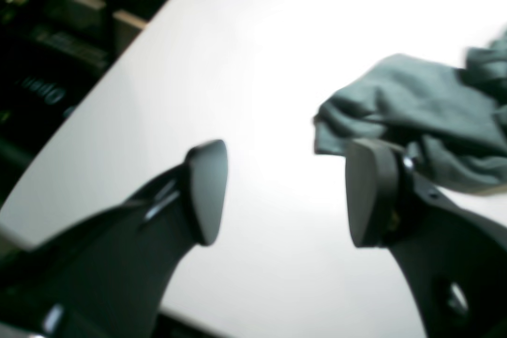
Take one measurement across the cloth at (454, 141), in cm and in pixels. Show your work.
Real size ≈ 16.3 cm
Edge pixels: (434, 62), (468, 191)
Apparent size = √((468 − 434)² + (191 − 62)²) = 133 px
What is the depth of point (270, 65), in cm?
30.8
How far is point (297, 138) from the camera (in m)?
0.28
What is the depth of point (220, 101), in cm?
28.4
